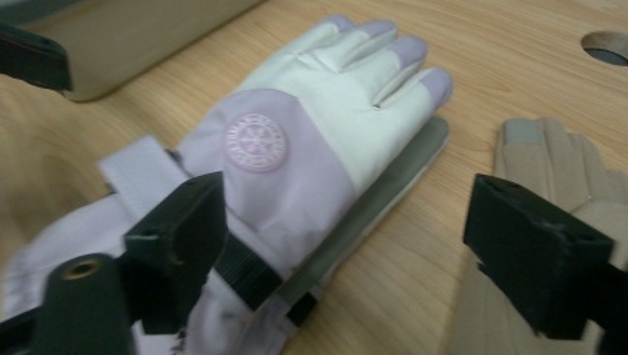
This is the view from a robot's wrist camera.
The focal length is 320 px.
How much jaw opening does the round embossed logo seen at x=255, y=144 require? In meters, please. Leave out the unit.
0.028

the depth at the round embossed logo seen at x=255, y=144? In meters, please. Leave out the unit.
0.146

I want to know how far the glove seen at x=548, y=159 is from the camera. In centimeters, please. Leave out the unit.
20.1

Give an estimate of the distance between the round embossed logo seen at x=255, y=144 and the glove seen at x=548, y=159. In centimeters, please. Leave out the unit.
18.3

